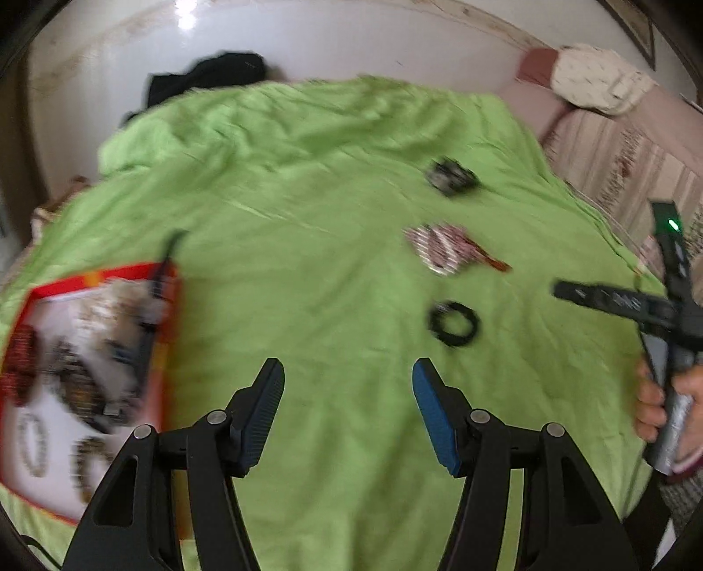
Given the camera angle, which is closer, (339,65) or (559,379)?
(559,379)

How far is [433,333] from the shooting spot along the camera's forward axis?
23.6 centimetres

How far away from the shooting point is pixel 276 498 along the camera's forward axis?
0.425 ft

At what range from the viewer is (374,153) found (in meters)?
0.48

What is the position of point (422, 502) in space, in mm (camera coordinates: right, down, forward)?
(47, 135, 133)

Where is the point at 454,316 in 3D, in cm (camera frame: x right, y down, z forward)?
(10.5, 2.2, 25.4)

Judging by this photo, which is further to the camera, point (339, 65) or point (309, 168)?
point (339, 65)

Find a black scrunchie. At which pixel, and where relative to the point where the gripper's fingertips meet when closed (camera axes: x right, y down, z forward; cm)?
[452, 323], offset (10.0, -0.7, 11.7)

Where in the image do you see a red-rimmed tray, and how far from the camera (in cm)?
(169, 307), 20.6 cm

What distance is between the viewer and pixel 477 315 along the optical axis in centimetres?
25.5

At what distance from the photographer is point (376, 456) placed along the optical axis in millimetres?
155

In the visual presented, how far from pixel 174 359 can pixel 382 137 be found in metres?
0.53

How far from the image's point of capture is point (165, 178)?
1.212ft

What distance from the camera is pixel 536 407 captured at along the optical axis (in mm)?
176

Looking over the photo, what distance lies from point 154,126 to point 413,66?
2.501 feet

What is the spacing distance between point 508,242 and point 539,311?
14.0cm

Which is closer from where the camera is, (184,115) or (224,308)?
(224,308)

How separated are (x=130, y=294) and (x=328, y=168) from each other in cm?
38.1

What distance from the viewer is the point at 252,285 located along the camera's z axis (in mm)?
261

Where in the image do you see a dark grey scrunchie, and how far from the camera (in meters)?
[452, 178], 0.437 meters
